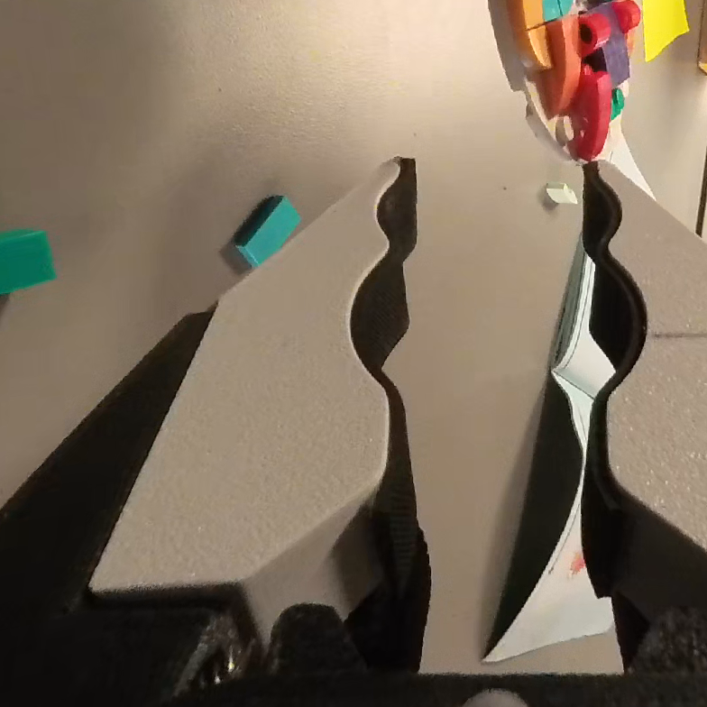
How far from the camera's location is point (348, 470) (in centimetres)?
7.8

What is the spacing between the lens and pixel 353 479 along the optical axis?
7.7 cm

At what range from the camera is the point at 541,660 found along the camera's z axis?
1.159 feet

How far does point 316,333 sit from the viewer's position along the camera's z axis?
95mm

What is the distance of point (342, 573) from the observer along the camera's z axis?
3.00 inches

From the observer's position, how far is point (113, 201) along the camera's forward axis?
13.9cm

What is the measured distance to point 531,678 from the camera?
57 millimetres
